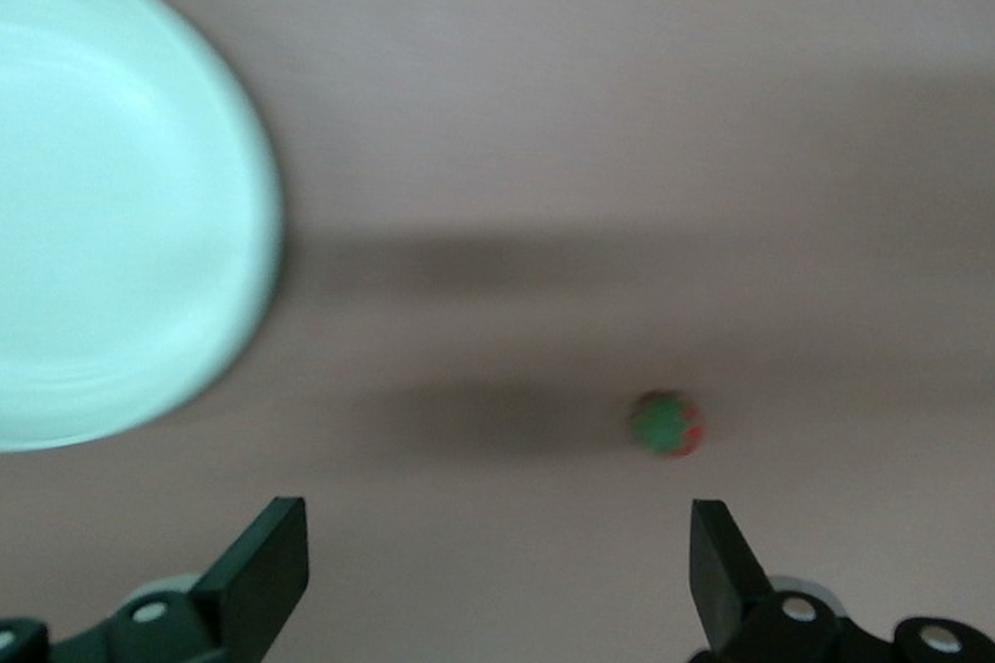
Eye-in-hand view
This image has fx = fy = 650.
how far in front of the tool tip is the berry seen at x=669, y=424, along the approach
A) 143mm
B) 318mm
C) 213mm
A

Is the plate seen at x=101, y=193 left or right of the robot hand?
A) right
B) left
B

Where along the depth axis is the plate seen at x=101, y=193, counting from the camera?
A) 501mm
B) 262mm
C) 137mm
D) 960mm
B

Which vertical way does the arm shift, in its camera's picture, to aim straight at the plate seen at x=101, y=193?
A) up
B) down
A

am i left of the berry seen at x=669, y=424
A) Yes
B) No
A

